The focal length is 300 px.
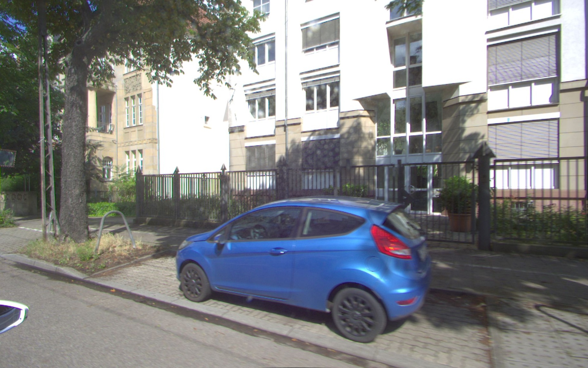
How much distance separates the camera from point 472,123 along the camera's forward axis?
1192 cm

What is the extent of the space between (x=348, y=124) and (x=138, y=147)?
1663 centimetres

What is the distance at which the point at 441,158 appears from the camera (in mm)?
13025

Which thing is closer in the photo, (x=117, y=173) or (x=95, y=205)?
(x=95, y=205)

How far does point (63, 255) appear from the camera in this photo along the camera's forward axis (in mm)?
6789

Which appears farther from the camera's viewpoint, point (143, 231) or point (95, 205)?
point (95, 205)

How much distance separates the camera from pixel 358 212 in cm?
339

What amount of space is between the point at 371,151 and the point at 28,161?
2106cm

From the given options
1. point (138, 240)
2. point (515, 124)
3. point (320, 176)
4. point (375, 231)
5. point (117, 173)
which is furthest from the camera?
point (117, 173)

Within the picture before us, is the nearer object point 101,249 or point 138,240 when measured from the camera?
point 101,249

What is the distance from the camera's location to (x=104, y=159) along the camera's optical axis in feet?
76.9

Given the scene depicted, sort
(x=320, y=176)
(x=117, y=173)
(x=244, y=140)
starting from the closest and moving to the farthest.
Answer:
(x=320, y=176) → (x=244, y=140) → (x=117, y=173)

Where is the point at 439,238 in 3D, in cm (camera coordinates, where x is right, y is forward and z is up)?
(393, 812, -126)

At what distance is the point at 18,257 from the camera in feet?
23.2

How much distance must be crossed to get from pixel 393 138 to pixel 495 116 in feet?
13.2

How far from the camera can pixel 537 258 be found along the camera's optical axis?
6004mm

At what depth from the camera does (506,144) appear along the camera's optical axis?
11.4 metres

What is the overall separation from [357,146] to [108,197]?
683 inches

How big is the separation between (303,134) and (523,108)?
30.2ft

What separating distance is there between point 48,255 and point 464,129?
14.0 m

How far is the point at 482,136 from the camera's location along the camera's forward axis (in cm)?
1175

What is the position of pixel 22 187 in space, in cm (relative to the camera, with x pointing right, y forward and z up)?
(-1800, 1992, 16)

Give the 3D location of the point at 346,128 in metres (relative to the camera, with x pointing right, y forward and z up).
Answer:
(2.50, 14.53, 2.82)
